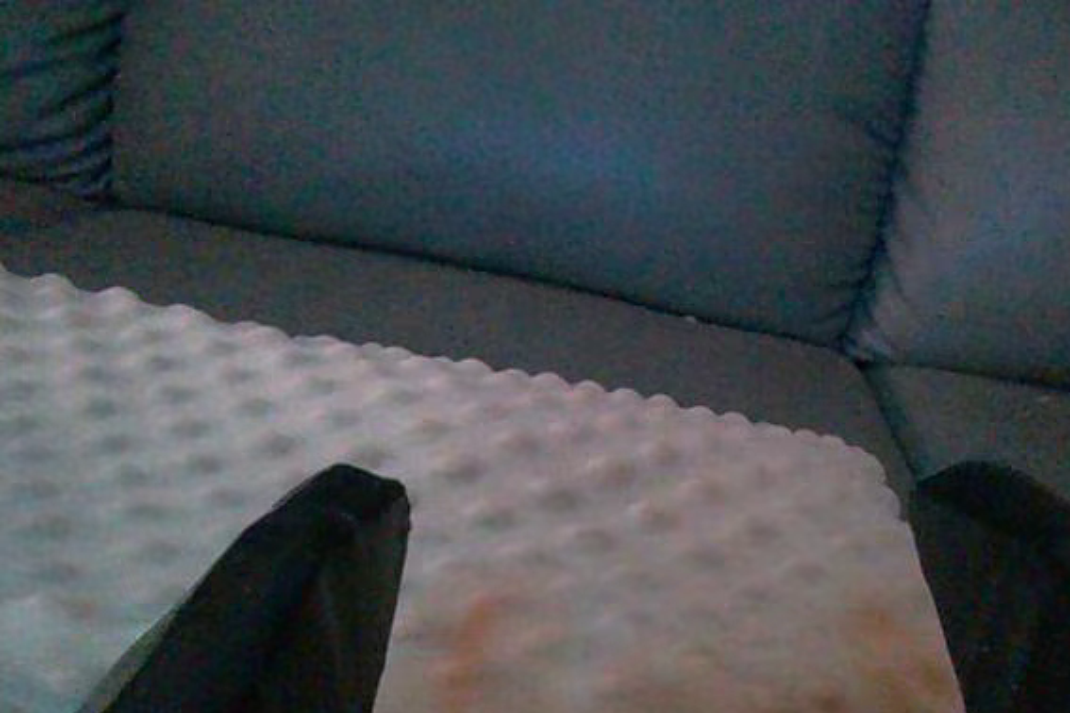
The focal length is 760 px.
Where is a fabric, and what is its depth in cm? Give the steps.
Pixel: (682, 159)
Opposite edges: (117, 171), (887, 171)
Size in the image = 887 - 117 = 770 px
Real size: about 49.9 cm
Distance = focal length * real size / size in the image = 760 * 49.9 / 770 = 49.3 cm
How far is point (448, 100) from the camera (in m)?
0.456
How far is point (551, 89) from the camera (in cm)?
45.1
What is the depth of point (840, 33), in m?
0.456
